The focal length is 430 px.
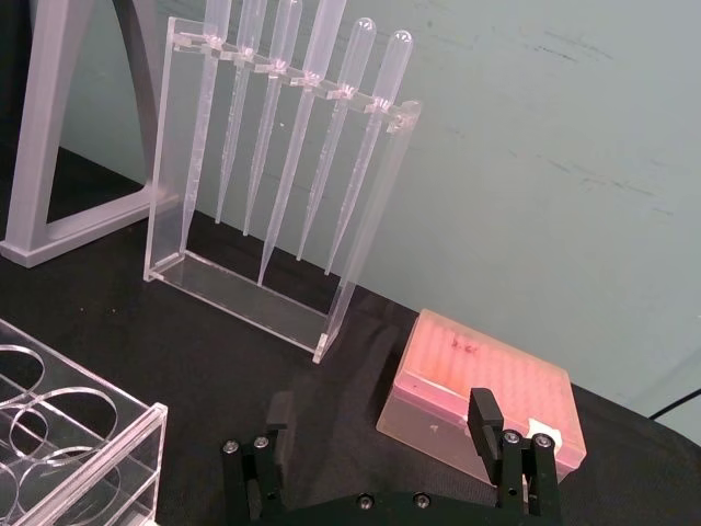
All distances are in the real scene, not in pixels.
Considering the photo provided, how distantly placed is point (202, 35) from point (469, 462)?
1.026ft

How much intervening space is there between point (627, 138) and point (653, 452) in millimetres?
407

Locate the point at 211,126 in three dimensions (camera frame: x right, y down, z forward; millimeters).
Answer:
(-243, -243, 758)

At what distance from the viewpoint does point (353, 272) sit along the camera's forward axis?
30.4cm

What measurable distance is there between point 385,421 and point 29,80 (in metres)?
0.317

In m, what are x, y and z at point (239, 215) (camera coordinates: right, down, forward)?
(-0.206, -0.091, 0.808)

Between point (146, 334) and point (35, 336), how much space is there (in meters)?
0.063

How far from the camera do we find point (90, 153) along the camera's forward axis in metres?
0.868

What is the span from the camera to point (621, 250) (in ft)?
2.064

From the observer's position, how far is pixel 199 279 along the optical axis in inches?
13.74

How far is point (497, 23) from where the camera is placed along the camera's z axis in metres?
0.560

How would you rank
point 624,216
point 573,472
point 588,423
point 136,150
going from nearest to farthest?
point 573,472, point 588,423, point 624,216, point 136,150

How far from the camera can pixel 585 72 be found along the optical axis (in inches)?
21.75

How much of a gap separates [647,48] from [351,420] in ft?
1.874

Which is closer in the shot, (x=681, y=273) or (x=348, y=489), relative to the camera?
(x=348, y=489)

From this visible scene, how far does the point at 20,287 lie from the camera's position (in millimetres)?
296

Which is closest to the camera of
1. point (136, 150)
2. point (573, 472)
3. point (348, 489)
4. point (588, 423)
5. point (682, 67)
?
point (348, 489)

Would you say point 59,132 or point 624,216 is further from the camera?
point 624,216

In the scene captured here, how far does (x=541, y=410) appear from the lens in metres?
0.266

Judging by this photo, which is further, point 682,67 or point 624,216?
point 624,216

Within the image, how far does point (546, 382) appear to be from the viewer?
0.292m

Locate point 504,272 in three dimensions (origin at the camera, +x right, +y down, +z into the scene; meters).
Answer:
(0.250, 0.013, 0.696)

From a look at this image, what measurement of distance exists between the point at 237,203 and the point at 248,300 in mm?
494
